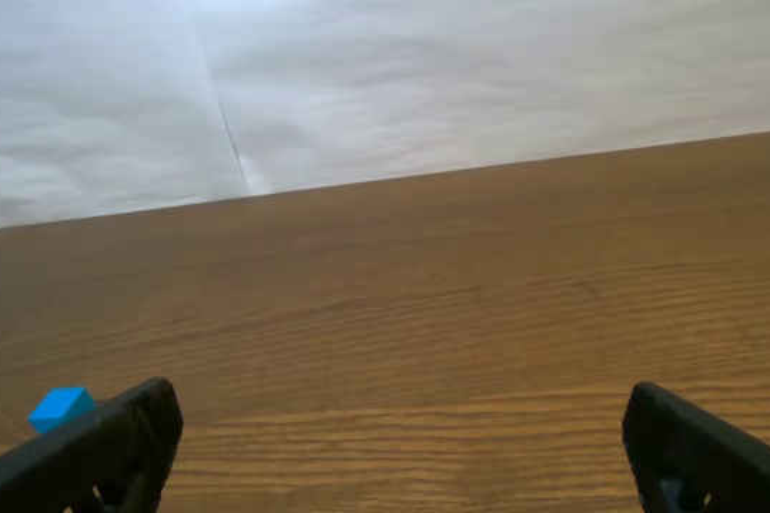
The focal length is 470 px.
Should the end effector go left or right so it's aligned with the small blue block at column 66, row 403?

left

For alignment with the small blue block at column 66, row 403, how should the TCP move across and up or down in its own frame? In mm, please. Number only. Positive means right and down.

(-232, 164)

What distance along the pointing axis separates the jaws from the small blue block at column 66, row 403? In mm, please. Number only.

157

